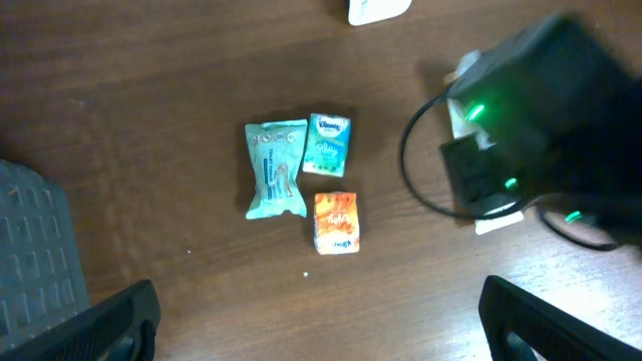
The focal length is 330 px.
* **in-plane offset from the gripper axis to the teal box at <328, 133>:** Right: 0.007 metres, down: 0.056 metres.
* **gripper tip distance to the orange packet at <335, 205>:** 0.312 metres.
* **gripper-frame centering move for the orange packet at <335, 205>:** Right: 0.016 metres, down: 0.134 metres.
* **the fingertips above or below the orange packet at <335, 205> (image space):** Below.
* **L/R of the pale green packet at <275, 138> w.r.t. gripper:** Left.
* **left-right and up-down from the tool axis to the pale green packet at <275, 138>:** Left: 0.057 metres, down: 0.056 metres.
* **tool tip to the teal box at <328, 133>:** 0.330 metres.
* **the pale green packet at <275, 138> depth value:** 0.396 metres.
